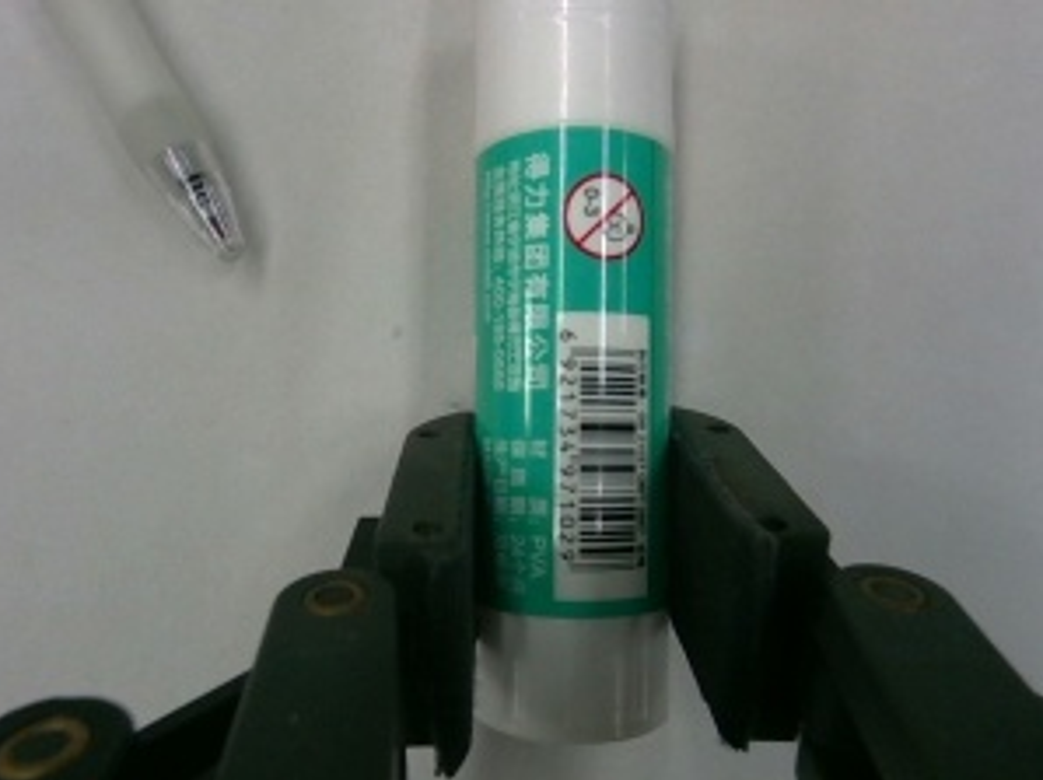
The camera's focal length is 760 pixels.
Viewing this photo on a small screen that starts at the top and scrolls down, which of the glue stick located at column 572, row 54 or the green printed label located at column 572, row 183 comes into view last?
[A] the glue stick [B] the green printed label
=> [B]
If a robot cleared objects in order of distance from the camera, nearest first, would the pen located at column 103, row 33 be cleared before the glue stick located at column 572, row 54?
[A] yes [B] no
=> [B]
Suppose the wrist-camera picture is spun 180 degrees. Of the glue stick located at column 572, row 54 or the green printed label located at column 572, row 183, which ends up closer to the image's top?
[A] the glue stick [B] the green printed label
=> [B]
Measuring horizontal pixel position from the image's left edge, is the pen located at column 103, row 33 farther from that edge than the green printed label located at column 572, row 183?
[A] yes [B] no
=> [B]
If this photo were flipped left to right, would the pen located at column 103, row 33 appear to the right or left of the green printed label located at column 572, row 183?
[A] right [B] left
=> [A]
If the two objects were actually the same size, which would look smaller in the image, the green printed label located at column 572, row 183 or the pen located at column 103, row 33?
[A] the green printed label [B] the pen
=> [B]
